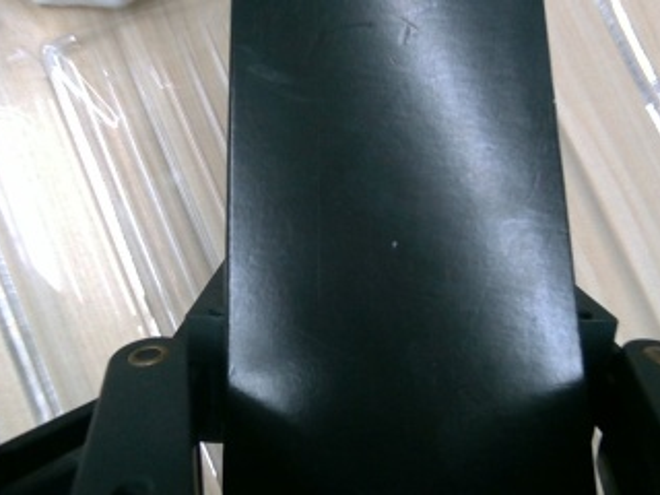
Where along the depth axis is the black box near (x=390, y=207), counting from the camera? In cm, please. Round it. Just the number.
7

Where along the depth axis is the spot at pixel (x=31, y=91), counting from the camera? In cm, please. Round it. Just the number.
17

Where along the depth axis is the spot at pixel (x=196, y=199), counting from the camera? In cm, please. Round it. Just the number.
17

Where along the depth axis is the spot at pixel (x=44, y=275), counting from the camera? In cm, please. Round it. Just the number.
16

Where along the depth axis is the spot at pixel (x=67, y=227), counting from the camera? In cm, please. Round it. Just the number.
17

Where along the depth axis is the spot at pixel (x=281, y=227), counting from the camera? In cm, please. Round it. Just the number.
7

